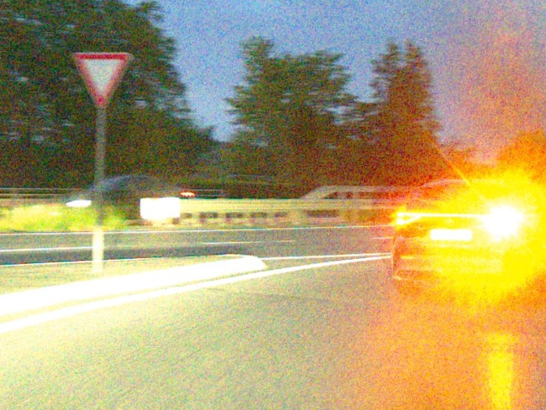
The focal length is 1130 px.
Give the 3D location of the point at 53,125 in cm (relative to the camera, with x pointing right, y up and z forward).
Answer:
(-1143, 395, 5851)

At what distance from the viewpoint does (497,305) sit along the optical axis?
1549 cm

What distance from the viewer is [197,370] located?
368 inches

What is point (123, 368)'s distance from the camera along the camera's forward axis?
30.5ft

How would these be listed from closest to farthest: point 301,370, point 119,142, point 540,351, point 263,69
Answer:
point 301,370
point 540,351
point 119,142
point 263,69

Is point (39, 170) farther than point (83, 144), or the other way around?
point (39, 170)

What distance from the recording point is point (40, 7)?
56329 millimetres

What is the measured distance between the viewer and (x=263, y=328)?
39.7ft

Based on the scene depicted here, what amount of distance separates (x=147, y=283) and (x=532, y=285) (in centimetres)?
505

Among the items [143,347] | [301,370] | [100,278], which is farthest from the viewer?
[100,278]

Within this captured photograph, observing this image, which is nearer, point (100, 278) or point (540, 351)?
point (540, 351)

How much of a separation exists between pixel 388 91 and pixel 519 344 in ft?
217

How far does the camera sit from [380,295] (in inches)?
634

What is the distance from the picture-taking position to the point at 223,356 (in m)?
10.1

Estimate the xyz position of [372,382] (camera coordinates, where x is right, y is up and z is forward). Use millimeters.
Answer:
(788, -1362, 9328)

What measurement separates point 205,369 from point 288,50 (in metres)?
71.1

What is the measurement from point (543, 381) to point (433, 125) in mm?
68567

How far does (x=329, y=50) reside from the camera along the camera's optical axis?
77.7 meters

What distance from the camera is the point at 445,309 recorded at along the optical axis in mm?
14995

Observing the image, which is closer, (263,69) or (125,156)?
(125,156)

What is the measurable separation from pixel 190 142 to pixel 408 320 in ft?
173

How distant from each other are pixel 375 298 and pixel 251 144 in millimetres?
63139

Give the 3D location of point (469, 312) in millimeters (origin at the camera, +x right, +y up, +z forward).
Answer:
(2435, -1276, 14583)
